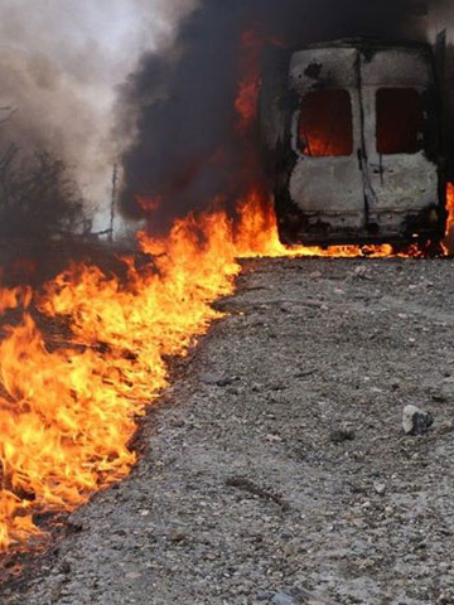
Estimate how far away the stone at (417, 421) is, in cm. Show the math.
Endpoints: (401, 419), (433, 419)
Real size ≈ 14.1 cm
Size in the image = 433 - 401 = 32 px
Focal length ≈ 880 px
Distance = focal length · real size / size in the image = 880 · 14.1 / 32 = 387.8 cm
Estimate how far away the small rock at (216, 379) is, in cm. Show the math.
Endpoints: (200, 375), (236, 381)
Real size ≈ 20.2 cm
Size in the image = √((236 - 200)² + (381 - 375)²) = 36 px
Distance = focal length · real size / size in the image = 880 · 20.2 / 36 = 493.8 cm
